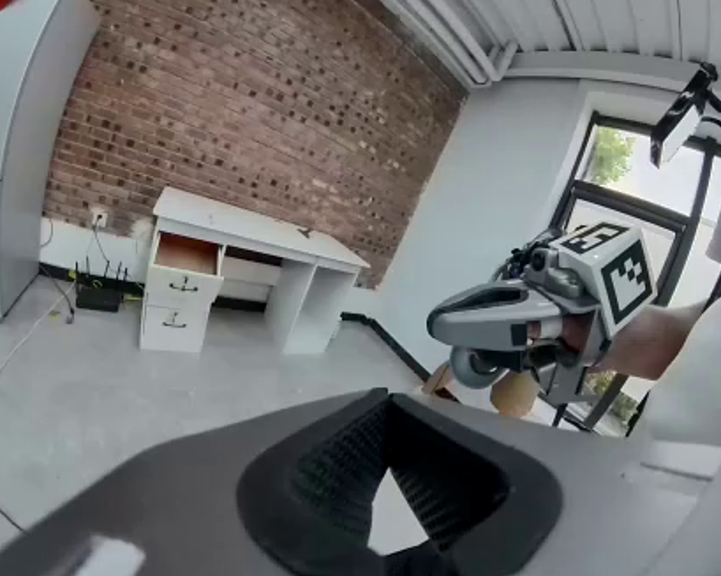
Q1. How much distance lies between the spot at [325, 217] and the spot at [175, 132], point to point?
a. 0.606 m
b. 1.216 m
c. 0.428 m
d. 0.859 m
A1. b

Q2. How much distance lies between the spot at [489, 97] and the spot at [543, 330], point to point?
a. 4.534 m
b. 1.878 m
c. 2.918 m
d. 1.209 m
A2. c

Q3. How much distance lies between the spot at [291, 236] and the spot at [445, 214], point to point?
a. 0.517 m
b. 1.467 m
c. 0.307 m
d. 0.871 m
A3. b

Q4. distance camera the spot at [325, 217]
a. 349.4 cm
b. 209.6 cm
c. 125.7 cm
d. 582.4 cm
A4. b

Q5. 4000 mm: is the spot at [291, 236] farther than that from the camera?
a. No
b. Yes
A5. a

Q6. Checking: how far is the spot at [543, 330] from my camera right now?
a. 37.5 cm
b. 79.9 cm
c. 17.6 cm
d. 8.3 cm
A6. c

